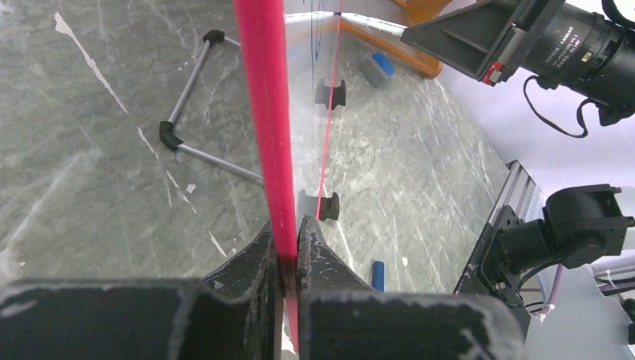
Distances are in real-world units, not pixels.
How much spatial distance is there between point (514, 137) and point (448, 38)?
500mm

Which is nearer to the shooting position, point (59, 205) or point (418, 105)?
point (59, 205)

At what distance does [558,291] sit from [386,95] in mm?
438

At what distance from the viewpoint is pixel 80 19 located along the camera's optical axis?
279mm

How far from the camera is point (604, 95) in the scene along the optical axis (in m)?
0.296

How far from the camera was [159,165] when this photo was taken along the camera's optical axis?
266mm

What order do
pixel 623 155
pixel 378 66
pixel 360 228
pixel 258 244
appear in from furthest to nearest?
pixel 623 155 → pixel 378 66 → pixel 360 228 → pixel 258 244

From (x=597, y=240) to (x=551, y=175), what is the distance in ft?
1.144

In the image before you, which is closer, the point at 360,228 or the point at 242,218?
the point at 242,218

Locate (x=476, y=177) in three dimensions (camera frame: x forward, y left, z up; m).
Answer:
(0.592, -0.270, 0.004)

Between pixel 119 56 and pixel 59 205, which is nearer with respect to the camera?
pixel 59 205

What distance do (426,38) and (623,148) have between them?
1.780 ft

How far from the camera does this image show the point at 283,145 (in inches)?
2.76

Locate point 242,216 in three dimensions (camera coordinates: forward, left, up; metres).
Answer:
(0.291, 0.064, -0.030)

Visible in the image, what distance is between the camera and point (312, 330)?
33 mm

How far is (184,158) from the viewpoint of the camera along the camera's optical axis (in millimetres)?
282

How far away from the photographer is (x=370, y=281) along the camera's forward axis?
344 millimetres

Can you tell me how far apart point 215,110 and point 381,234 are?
0.217 meters

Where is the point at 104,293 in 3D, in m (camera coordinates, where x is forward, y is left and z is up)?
(0.034, 0.022, -0.012)

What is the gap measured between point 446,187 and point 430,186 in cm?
4.0

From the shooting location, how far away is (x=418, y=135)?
0.534 meters

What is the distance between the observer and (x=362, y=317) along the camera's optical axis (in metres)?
0.034

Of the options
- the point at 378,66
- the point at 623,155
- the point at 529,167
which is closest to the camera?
the point at 378,66
